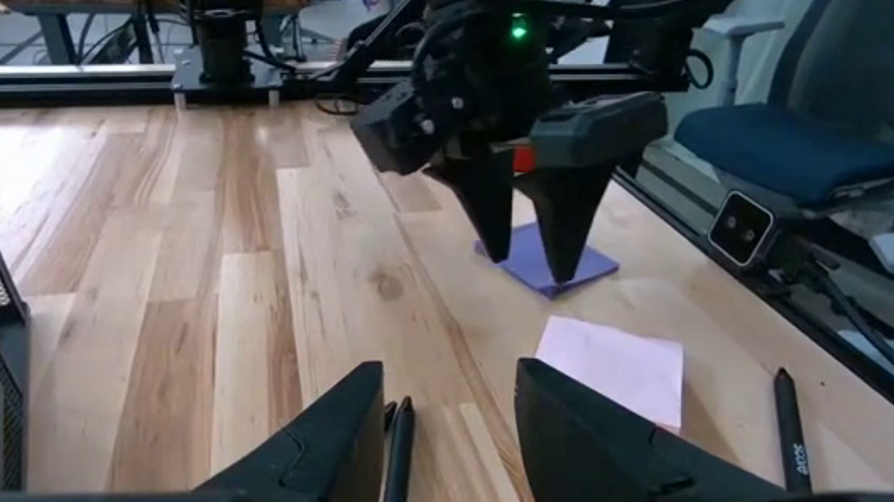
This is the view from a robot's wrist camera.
<question>offset fingertips→the black pen near (793, 441), gripper frame, all three axes
A rough figure will do.</question>
<answer>18 cm to the right, 11 cm down and 13 cm forward.</answer>
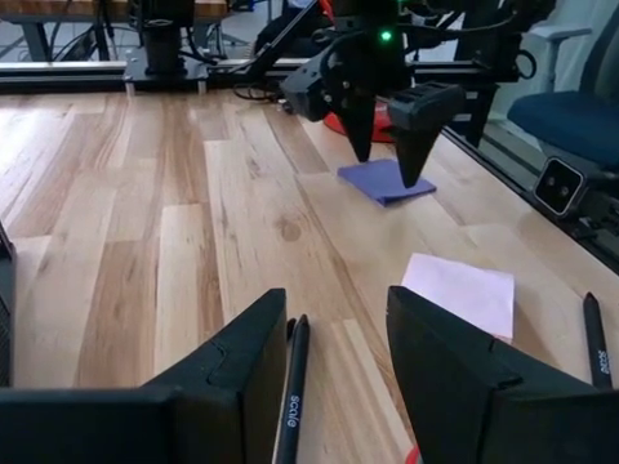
<question>offset fingertips→the black pen near (595, 337), gripper frame, all three axes
A rough figure will do.</question>
<answer>19 cm to the right, 11 cm down and 14 cm forward.</answer>
